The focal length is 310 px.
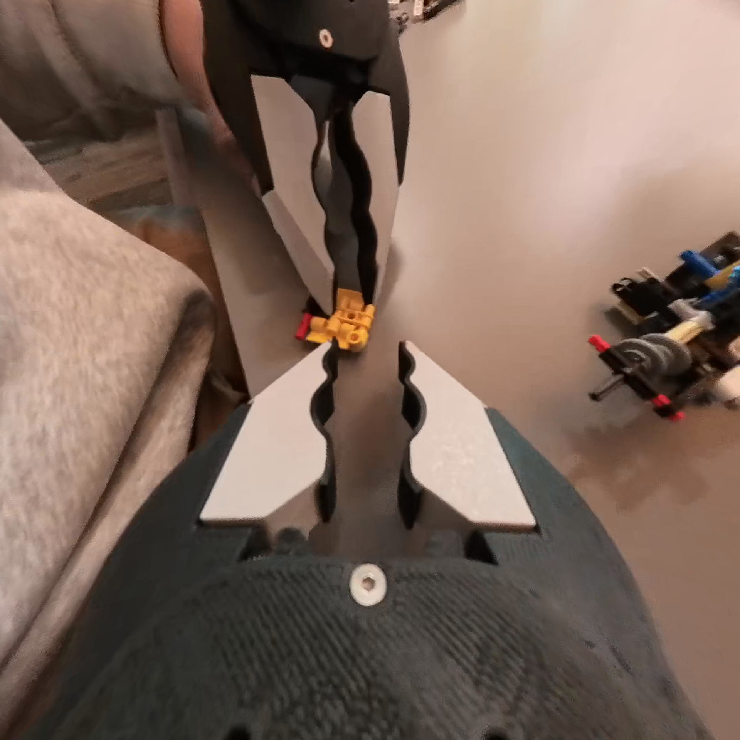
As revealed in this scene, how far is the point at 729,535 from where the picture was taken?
0.13 m

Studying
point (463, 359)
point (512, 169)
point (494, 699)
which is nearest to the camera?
point (494, 699)

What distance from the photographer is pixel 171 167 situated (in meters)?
0.31

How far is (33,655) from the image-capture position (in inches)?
4.26

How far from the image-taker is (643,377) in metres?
0.12

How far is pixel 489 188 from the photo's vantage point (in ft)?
0.70

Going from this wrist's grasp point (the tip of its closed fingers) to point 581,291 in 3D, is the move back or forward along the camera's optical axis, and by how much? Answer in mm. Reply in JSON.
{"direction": "forward", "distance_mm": 28}

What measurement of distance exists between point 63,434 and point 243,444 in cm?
9.1

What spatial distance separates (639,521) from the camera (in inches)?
5.41

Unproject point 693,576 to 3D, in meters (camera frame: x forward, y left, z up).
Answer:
(0.129, -0.135, -0.086)

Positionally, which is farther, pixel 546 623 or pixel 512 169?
pixel 512 169

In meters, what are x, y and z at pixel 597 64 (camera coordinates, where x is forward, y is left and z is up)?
(0.256, -0.188, 0.252)

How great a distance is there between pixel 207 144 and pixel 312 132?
161mm

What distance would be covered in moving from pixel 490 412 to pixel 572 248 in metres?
0.16

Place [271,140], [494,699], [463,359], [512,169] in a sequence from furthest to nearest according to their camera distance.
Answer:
[512,169] → [463,359] → [271,140] → [494,699]

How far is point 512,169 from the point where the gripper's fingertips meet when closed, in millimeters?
175

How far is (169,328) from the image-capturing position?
15.6 centimetres

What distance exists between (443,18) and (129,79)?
0.28 metres

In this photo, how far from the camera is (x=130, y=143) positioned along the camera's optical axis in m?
1.33

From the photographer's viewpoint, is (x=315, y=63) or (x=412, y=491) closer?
(x=412, y=491)

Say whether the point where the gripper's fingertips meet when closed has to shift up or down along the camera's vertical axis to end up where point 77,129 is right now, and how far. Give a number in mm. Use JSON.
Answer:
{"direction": "up", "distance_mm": 156}

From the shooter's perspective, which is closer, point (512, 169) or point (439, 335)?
point (439, 335)

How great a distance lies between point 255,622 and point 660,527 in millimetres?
173

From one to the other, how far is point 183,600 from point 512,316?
18.2cm

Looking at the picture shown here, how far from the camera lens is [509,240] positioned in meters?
0.20

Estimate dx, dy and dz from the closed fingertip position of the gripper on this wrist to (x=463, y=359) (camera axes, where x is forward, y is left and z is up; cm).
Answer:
(1.7, -5.1, -0.9)

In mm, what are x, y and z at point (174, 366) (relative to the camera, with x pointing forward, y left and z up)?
(168, 106, 2)
